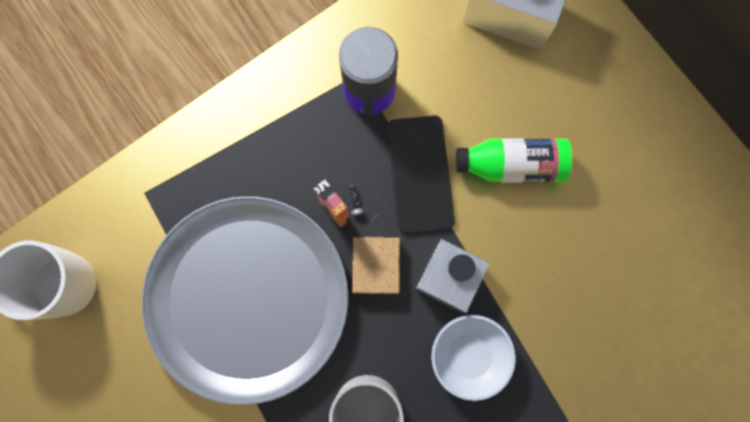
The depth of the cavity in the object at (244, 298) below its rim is 0.024 m.
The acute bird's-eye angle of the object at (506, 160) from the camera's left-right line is 0°.
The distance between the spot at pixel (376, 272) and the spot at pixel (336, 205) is 0.106 m.
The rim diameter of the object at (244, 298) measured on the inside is 0.238 m.
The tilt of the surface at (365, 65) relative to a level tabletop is 0°.
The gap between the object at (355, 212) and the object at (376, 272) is 0.029 m.
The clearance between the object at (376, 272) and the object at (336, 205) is 0.022 m.
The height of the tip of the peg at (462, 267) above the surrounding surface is 0.011 m.
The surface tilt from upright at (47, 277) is 90°.
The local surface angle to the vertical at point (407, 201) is 90°.
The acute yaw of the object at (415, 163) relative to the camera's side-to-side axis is 84°.
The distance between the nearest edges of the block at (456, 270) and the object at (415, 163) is 0.015 m.
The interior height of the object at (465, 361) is 0.027 m.
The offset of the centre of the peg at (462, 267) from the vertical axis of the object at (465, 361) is 0.102 m.
